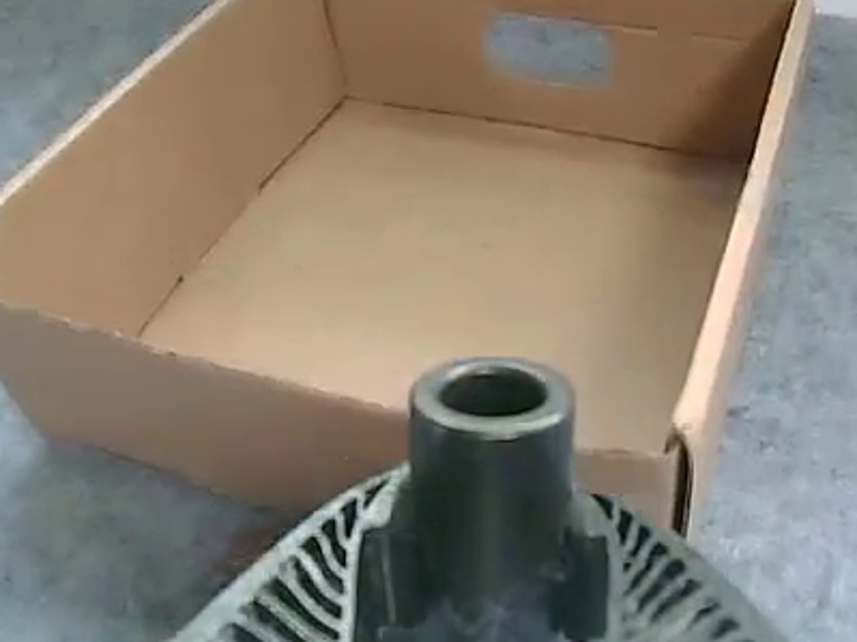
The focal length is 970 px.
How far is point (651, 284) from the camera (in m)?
0.319
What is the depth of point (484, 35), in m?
0.354
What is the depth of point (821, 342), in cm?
30.1
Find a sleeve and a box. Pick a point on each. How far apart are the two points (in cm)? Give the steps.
Sleeve: pixel (486, 454), depth: about 10.3 cm
Box: pixel (140, 183), depth: about 28.9 cm
Offset in the image plane: about 12.9 cm
Depth offset = 28.9 - 10.3 = 18.6 cm
Straight-line distance = sqrt(offset in the image plane^2 + depth offset^2) = sqrt(12.9^2 + 18.6^2) = 22.6 cm
